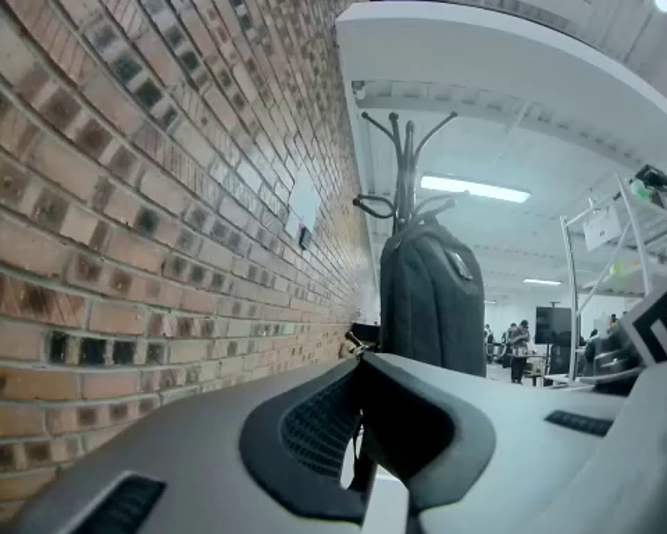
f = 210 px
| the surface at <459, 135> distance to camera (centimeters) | 161 |
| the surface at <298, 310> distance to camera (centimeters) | 108 |
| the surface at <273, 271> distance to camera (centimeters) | 80 |
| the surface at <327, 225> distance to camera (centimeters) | 132 |
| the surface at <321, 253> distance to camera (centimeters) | 130 |
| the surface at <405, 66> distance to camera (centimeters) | 95 |
